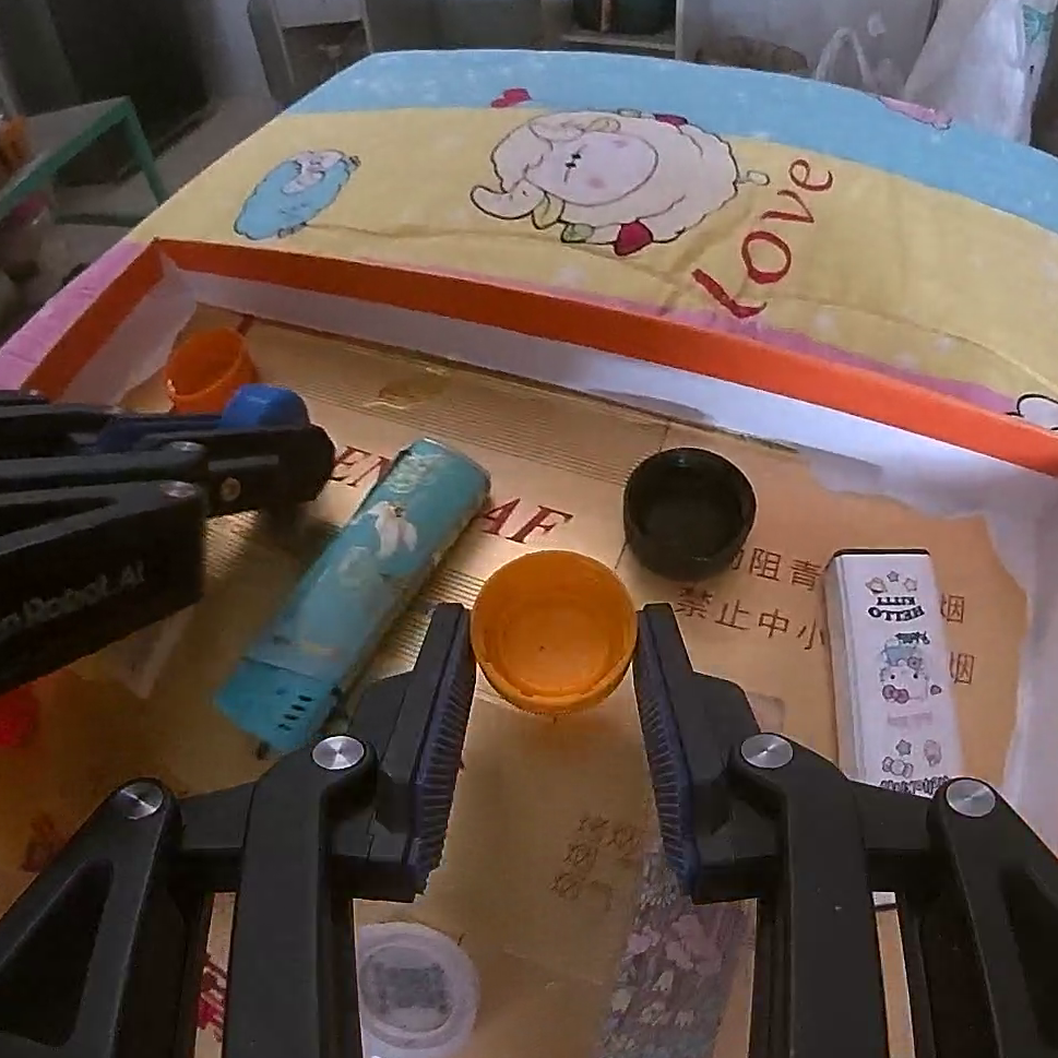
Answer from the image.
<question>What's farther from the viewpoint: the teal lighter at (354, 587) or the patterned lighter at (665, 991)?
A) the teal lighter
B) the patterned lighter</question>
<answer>A</answer>
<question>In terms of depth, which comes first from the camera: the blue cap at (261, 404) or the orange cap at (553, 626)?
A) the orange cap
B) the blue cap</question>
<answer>A</answer>
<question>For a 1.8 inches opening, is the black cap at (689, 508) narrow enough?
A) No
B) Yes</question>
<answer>B</answer>
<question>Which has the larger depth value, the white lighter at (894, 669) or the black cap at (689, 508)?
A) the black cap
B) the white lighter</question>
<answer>A</answer>
